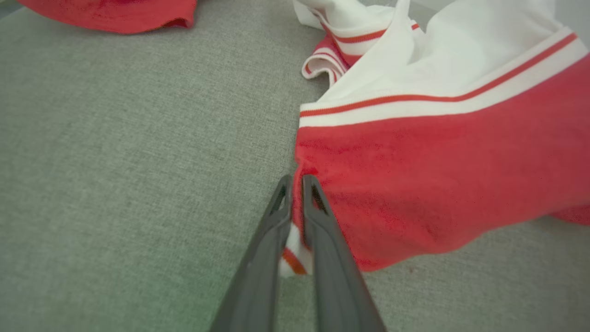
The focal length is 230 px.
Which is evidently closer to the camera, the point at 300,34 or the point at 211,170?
the point at 211,170

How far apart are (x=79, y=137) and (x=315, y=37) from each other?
151 millimetres

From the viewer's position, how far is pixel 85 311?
7.8 centimetres

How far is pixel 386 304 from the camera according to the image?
0.095 meters

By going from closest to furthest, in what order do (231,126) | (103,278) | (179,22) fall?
(103,278), (231,126), (179,22)

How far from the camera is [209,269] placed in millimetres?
92

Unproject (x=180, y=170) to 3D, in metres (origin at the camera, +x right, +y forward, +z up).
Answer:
(-0.053, 0.104, -0.005)

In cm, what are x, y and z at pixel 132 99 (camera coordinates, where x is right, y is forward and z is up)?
(-8.4, 11.5, 3.1)

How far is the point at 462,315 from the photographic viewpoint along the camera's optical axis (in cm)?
9.7

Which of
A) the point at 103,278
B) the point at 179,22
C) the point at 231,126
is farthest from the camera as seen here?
the point at 179,22

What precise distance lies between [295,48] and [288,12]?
0.043 metres

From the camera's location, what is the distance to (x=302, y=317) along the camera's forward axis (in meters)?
0.088

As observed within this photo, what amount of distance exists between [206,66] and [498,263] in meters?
0.192

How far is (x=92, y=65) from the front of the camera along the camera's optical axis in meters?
0.121

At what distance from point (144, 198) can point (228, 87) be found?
0.233 feet

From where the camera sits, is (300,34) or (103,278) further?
(300,34)

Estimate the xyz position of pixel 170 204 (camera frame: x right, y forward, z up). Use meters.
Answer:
(-0.054, 0.098, -0.020)

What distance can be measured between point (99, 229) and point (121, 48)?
10.4 cm

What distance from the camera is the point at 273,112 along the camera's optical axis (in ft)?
0.410

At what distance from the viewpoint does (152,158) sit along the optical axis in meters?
0.104

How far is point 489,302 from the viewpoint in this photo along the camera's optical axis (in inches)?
3.98

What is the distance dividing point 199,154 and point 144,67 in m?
0.065

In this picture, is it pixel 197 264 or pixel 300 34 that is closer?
pixel 197 264
